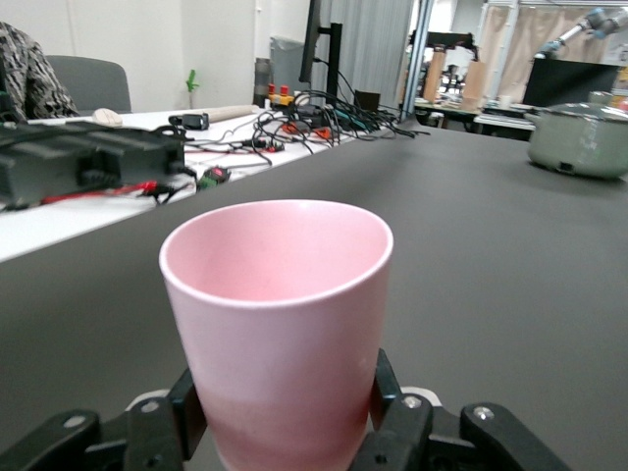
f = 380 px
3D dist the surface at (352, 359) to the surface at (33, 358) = 23.1 centimetres
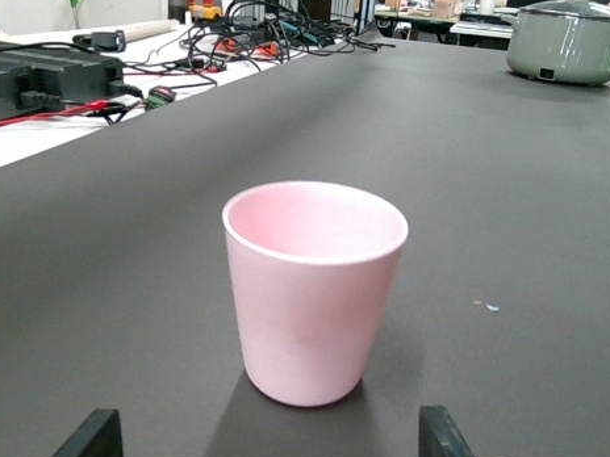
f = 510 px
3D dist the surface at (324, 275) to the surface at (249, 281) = 3.3 centimetres
